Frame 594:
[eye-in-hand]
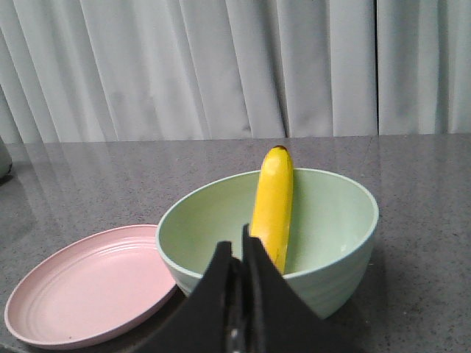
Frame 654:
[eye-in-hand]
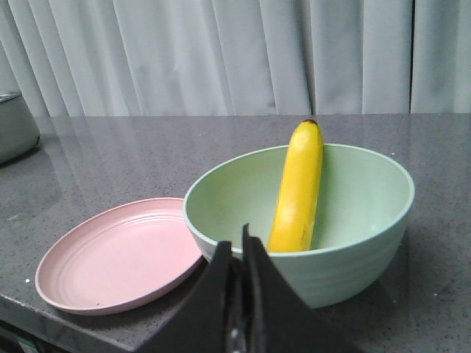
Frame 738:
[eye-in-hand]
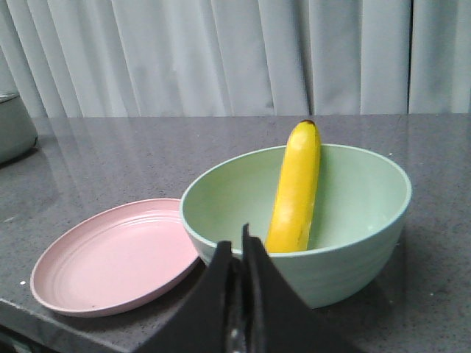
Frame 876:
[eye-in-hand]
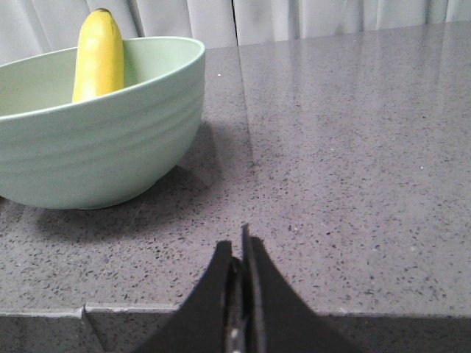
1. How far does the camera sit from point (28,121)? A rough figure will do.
roughly 7 inches
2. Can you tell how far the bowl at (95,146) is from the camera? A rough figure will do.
roughly 8 inches
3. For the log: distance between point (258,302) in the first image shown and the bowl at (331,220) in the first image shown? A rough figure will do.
roughly 13 inches
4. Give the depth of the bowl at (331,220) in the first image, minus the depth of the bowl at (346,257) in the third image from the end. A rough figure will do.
6 inches
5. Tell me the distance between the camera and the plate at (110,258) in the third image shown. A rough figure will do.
roughly 17 inches
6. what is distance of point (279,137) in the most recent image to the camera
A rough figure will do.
roughly 14 inches
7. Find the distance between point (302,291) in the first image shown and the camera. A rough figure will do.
roughly 10 inches
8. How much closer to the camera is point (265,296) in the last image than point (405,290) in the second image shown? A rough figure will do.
10 inches
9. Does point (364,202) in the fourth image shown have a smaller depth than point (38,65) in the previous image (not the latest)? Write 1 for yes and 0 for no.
1
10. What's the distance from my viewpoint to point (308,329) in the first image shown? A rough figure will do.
roughly 3 inches
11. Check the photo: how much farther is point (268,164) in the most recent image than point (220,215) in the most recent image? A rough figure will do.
roughly 2 inches
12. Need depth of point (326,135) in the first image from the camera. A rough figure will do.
roughly 32 inches
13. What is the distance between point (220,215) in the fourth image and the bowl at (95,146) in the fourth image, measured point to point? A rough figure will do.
roughly 4 inches
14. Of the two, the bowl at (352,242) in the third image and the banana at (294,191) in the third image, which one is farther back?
the banana
